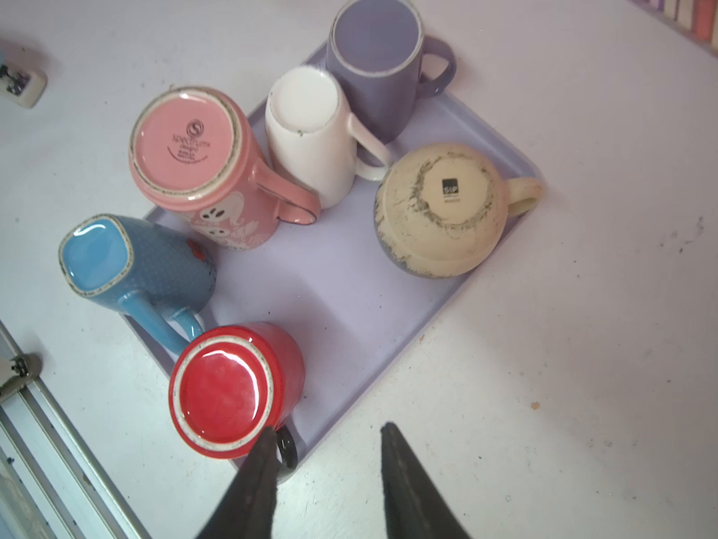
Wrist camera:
Moving from the pink mug at (202, 171) to the purple mug at (378, 46), does the horizontal pixel coordinate increase? yes
If pixels are streamed from the bottom row upward, does the cream mug at (315, 131) arrive after the purple mug at (378, 46)? no
Suppose the cream mug at (315, 131) is pushed on its left side, camera view. Does it slide toward the pink mug at (202, 171)? no
If the image is revealed gradually from the bottom up, which of the purple mug at (378, 46) or the cream mug at (315, 131) appears last? the purple mug
